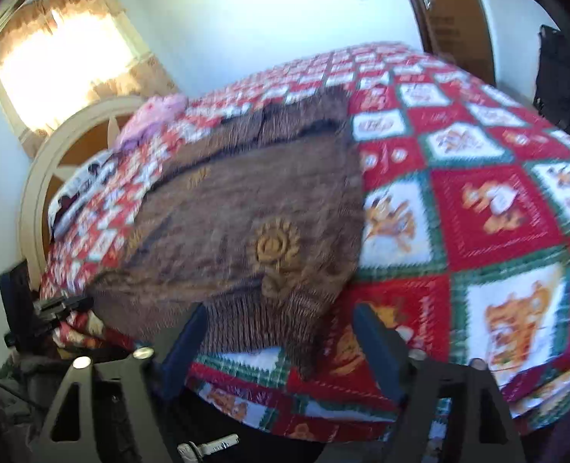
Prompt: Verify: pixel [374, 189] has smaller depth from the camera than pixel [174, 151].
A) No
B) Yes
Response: B) Yes

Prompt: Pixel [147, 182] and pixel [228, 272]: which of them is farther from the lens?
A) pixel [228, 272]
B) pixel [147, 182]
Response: B) pixel [147, 182]

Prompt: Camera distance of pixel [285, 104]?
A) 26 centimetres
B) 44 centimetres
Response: B) 44 centimetres

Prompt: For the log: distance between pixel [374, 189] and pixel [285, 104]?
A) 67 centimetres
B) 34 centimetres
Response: B) 34 centimetres

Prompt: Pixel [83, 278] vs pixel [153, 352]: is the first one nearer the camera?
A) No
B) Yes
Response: A) No

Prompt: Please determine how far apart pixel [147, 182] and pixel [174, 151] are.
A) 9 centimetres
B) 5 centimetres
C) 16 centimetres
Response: C) 16 centimetres

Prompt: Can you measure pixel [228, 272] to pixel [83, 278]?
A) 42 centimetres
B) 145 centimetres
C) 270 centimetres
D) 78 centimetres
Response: A) 42 centimetres

